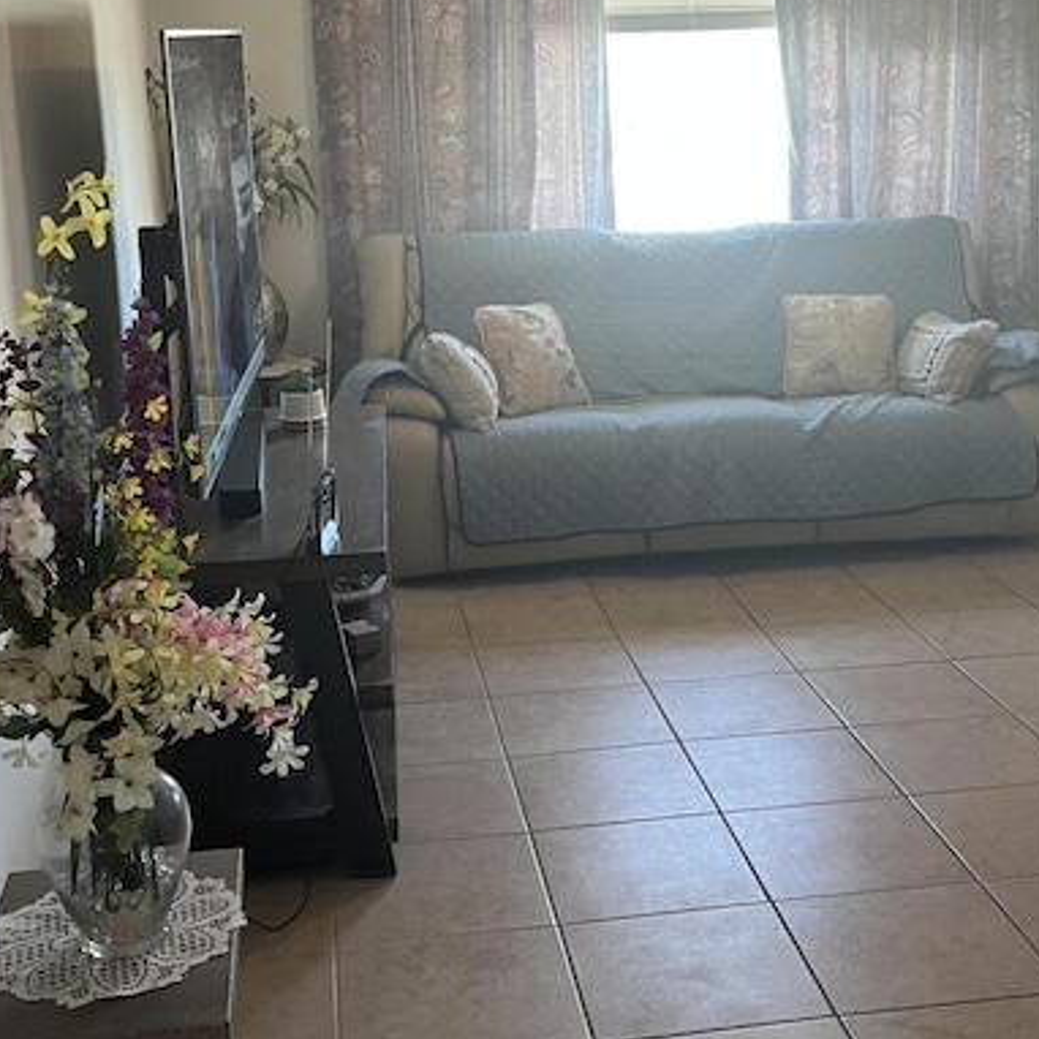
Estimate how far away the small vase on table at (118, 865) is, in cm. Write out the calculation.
Endpoints: (157, 769), (156, 942)
Physical size ≈ 18.6 cm
Size in pixels = √((157 - 156)² + (942 - 769)²) = 173 px
Focal length ≈ 1700 px
Depth = focal length · physical size / size in pixels = 1700 · 18.6 / 173 = 182.8 cm
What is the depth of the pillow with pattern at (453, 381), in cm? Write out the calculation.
Endpoints: (423, 334), (495, 425)
Physical size ≈ 34.3 cm
Size in pixels = √((495 - 423)² + (425 - 334)²) = 116 px
Depth = focal length · physical size / size in pixels = 1700 · 34.3 / 116 = 502.7 cm
